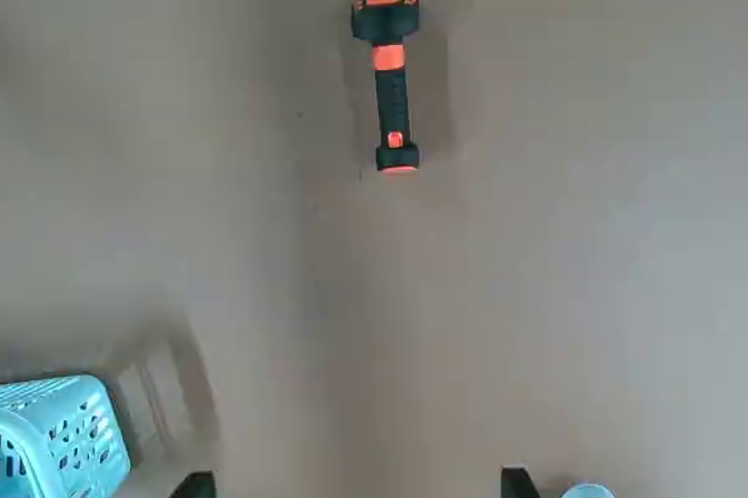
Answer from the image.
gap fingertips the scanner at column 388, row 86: 43.7 cm
